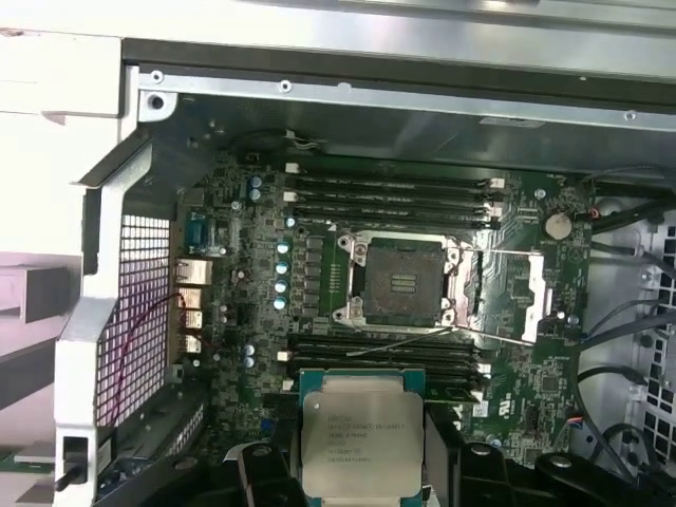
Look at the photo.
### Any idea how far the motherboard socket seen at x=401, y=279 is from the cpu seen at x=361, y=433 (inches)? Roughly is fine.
Approx. 7 inches.

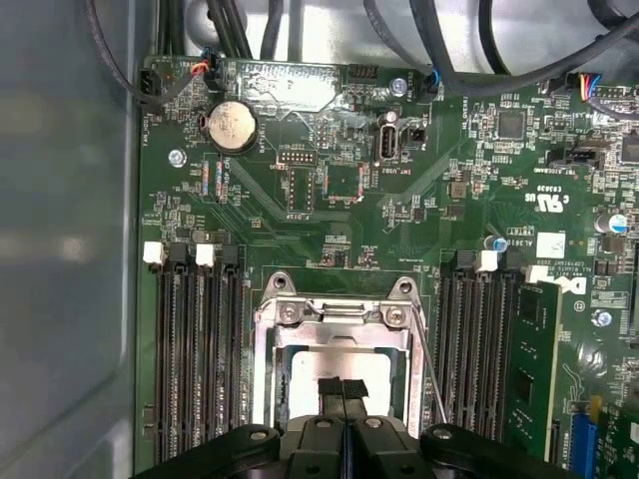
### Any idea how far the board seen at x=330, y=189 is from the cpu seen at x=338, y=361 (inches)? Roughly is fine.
Approx. 3 inches.

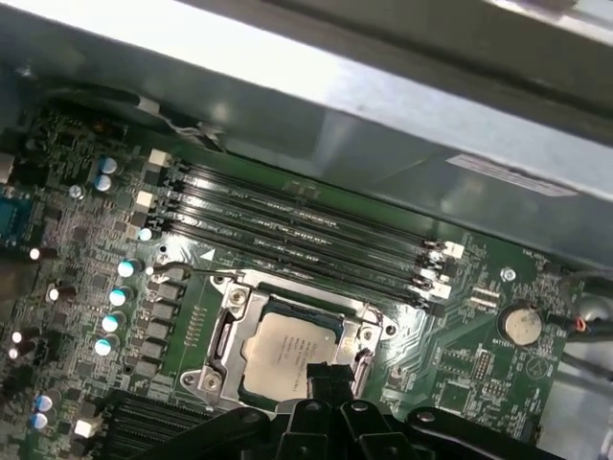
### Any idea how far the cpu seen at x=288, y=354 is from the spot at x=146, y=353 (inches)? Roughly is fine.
Approx. 3 inches.

